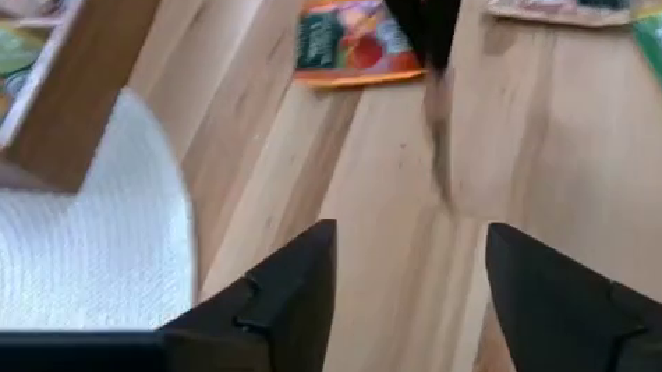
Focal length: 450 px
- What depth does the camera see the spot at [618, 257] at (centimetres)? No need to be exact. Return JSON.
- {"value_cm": 18}
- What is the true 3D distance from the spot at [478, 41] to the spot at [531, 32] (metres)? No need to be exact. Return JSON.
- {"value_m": 0.03}
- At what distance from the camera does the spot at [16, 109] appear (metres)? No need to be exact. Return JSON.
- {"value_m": 0.24}
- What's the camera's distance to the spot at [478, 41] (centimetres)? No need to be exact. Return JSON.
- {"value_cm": 24}
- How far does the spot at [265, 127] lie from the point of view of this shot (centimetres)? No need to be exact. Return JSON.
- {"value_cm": 25}
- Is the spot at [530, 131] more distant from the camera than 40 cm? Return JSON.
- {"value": false}
